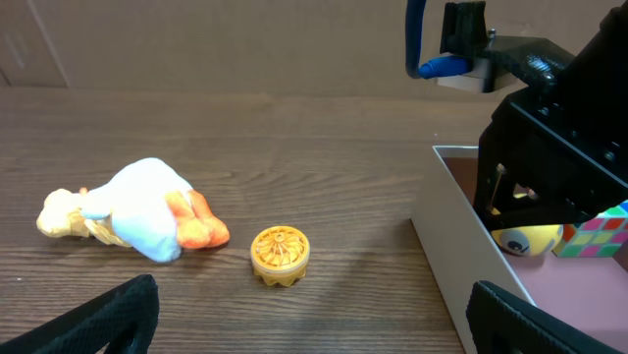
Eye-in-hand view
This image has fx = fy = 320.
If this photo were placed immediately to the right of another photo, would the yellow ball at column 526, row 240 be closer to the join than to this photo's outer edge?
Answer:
no
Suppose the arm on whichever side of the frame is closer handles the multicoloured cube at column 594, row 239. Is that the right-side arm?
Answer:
yes
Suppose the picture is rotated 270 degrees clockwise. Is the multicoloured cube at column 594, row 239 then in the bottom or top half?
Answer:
top
